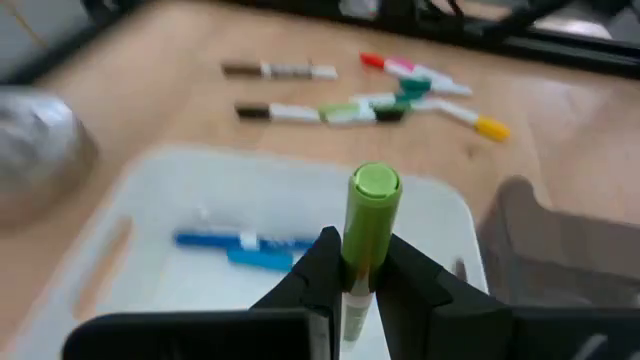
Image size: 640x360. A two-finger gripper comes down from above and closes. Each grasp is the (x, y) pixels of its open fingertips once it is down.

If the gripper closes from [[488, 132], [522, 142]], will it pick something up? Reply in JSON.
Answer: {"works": false, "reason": "finger_hits_object"}

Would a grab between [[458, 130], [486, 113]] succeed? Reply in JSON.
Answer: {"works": true}

